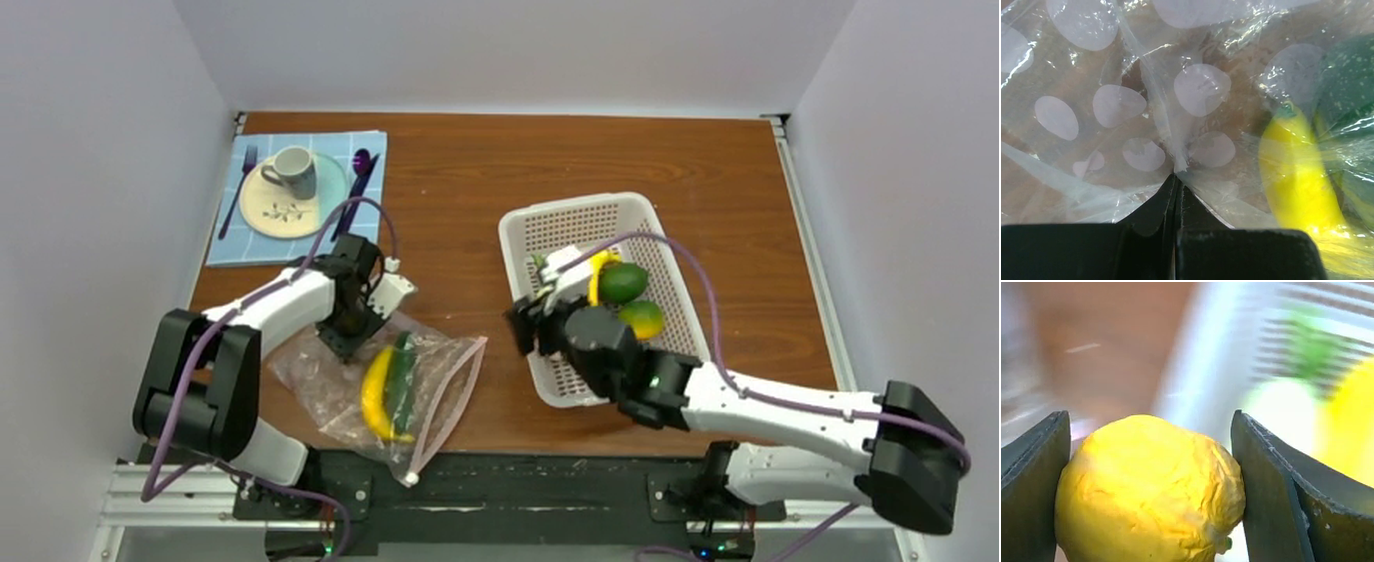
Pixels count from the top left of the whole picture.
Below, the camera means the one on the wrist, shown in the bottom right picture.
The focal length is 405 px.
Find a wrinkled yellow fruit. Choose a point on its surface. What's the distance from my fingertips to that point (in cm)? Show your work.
Where the fingertips would meet: pixel (1151, 422), depth ≈ 14.9 cm
Wrinkled yellow fruit: pixel (1148, 506), depth ≈ 10.3 cm
Ahead = object depth - fingertip depth = 10.3 - 14.9 = -4.6 cm
Right of the fingertips ≈ -0.1 cm
Down from the fingertips ≈ 1.6 cm
Straight-line distance = √(ahead² + right² + down²) = √((-4.6)² + (-0.1)² + 1.6²) = 4.9 cm
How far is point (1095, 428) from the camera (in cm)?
32.2
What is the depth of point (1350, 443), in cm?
24.3
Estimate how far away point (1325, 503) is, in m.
0.068
